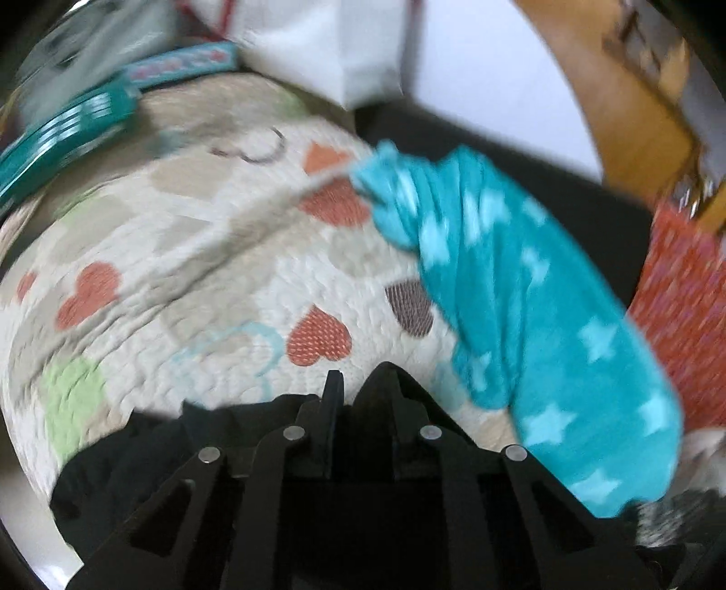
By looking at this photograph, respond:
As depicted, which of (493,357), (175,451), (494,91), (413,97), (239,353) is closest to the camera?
(175,451)

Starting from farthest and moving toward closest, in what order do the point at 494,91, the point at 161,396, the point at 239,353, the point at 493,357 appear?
the point at 494,91, the point at 493,357, the point at 239,353, the point at 161,396

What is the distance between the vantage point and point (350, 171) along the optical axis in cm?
35.5

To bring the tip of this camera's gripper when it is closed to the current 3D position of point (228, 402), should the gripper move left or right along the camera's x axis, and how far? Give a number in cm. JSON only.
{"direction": "left", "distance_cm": 11.0}

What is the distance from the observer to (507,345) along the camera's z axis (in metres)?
0.256

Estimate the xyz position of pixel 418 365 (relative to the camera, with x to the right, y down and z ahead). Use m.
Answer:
(0.058, 0.062, 0.281)

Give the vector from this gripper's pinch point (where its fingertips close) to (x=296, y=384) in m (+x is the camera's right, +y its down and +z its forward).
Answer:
(-0.057, 0.034, 0.101)

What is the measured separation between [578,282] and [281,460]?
0.326m

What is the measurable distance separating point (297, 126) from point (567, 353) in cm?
51.7

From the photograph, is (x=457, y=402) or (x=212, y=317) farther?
(x=457, y=402)

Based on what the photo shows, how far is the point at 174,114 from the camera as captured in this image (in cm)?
28.7

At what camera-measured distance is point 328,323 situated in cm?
27.2

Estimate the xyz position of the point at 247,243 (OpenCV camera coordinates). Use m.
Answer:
(-0.120, -0.066, 0.271)

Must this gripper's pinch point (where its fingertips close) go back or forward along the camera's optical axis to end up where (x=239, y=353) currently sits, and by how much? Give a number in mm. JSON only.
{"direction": "forward", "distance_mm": 96}

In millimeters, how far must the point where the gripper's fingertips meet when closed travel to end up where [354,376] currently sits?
127

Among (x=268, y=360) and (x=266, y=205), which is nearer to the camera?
(x=268, y=360)

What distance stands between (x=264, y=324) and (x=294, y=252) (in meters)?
0.090

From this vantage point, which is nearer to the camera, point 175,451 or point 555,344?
point 175,451

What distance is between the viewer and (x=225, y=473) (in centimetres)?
6.1

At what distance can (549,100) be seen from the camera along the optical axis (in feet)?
1.098

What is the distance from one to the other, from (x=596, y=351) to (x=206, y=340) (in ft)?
1.253

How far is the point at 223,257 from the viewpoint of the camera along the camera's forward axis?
254 mm

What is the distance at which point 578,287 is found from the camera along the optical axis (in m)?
0.241

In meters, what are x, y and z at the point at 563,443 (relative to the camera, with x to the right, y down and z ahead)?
(0.213, 0.145, 0.211)

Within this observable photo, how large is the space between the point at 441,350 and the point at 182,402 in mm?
263

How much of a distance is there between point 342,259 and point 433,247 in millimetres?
103

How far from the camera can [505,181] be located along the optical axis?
1.059ft
